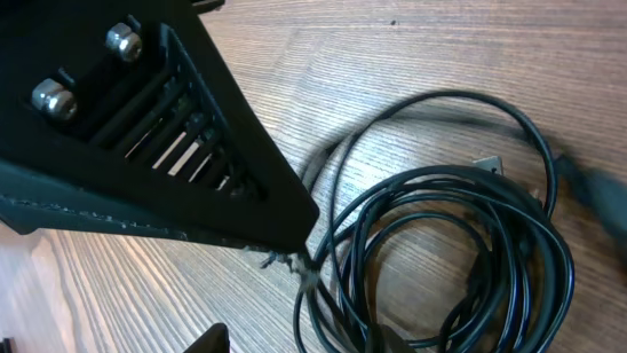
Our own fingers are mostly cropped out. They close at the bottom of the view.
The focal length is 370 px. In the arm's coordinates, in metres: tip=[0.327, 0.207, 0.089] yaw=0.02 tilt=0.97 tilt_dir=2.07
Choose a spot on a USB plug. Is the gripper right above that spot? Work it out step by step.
USB plug: pixel (626, 224)
Where the gripper would land: (424, 350)
Error right in the picture: about 0.086 m
Error up in the picture: about 0.045 m
Picture right, in the arm's axes = (cos(yaw), sin(yaw)) = (cos(0.02), sin(0.02)) = (1.000, 0.020)
Picture up, in the arm's axes = (-sin(yaw), cos(yaw)) = (-0.020, 1.000)
Move = error right * picture right + error up * picture up = 0.086 * (1.000, 0.020) + 0.045 * (-0.020, 1.000) = (0.085, 0.047) m
New position = tip + move = (0.327, 0.207) + (0.085, 0.047) = (0.412, 0.254) m
Distance to move = sqrt(0.085^2 + 0.047^2) = 0.097 m
Lined up (within 0.02 m)? 0.097 >= 0.02, so no
